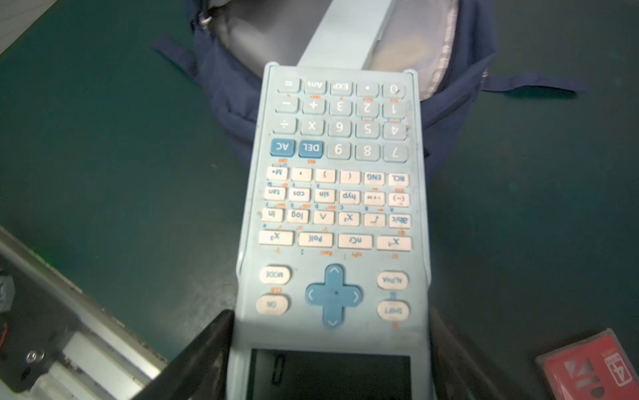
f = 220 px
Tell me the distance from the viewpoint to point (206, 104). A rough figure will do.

312 millimetres

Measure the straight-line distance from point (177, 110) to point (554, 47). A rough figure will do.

544 millimetres

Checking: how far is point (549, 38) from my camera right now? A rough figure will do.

325 millimetres

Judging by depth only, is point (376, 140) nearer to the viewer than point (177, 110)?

Yes

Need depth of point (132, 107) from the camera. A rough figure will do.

316 millimetres

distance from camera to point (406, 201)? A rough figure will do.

105 millimetres

